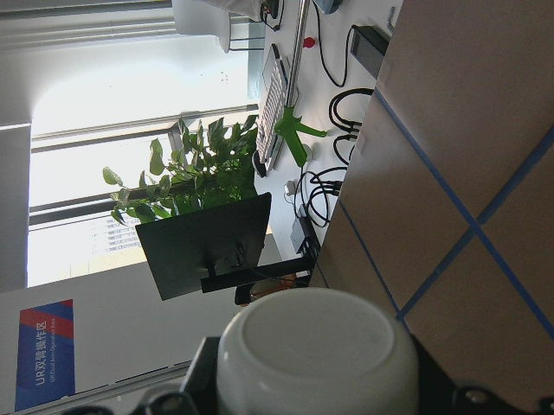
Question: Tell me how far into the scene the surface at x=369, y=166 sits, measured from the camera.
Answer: 60.9 cm.

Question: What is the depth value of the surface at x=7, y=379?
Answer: 210.5 cm.

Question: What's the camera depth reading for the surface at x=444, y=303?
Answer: 50.3 cm.

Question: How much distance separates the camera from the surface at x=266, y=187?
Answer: 153.0 cm.

